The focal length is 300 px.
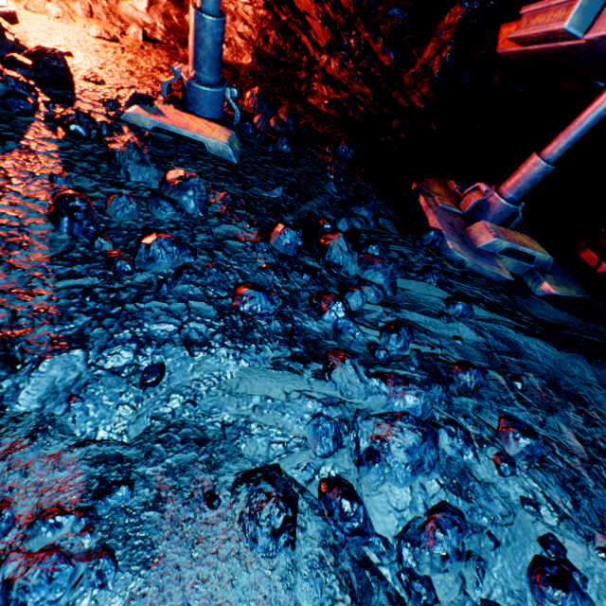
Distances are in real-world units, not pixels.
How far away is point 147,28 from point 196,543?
18.0 ft

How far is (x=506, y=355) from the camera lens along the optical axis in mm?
2271

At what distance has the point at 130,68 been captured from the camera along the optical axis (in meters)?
2.94

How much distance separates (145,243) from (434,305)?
2.04 metres

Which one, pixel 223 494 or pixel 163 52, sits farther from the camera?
pixel 163 52

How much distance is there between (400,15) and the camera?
383 centimetres

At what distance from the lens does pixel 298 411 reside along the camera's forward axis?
4.64 ft

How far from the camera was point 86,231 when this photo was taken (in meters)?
1.48

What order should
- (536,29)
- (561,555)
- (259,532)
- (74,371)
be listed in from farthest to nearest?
(536,29) > (561,555) > (74,371) > (259,532)

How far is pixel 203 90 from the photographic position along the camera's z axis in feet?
8.46

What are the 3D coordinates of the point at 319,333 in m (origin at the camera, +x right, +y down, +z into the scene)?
(0.10, 0.18, 1.75)

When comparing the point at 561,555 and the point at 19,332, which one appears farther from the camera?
the point at 561,555

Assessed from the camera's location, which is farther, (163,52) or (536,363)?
(163,52)

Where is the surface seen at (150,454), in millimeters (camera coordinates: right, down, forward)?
(-553, 546, 1096)

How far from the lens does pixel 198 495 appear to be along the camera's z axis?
41.6 inches

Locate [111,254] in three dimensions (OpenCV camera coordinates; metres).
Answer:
(-0.90, -0.23, 1.42)

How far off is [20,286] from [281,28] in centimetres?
468

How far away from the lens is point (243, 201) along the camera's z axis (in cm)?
217

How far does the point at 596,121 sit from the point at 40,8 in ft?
18.3

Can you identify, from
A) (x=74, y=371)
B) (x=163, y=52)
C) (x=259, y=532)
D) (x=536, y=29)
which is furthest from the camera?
(x=163, y=52)

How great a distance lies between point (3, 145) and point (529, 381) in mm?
3602

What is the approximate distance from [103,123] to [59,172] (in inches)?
22.6

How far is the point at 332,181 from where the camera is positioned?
9.36 feet
